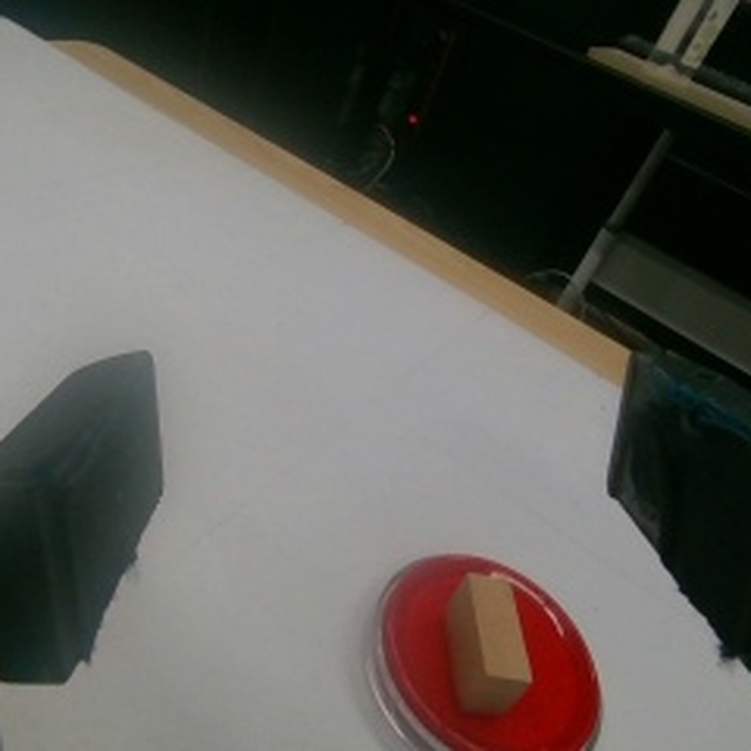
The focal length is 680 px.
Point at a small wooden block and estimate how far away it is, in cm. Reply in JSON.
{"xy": [489, 652], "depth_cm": 19.6}
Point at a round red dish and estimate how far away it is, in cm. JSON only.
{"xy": [411, 658], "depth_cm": 21.3}
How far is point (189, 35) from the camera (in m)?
1.215
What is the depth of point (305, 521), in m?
0.265
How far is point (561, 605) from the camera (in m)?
0.270
